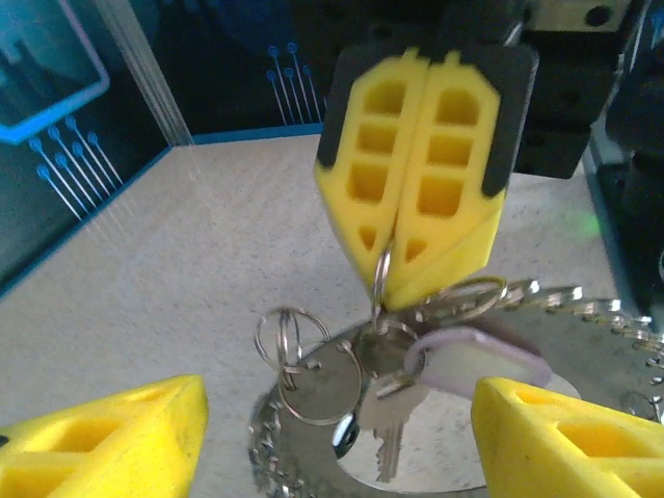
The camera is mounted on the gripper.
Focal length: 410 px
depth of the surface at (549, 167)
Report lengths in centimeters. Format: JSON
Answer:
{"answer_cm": 15}
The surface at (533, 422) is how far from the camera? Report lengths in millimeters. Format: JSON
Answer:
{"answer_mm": 68}
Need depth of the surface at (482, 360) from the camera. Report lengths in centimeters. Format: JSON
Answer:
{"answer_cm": 10}
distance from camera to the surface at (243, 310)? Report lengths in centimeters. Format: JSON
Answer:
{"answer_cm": 41}
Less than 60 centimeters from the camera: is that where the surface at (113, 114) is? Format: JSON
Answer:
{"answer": false}
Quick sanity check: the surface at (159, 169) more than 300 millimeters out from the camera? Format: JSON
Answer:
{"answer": true}
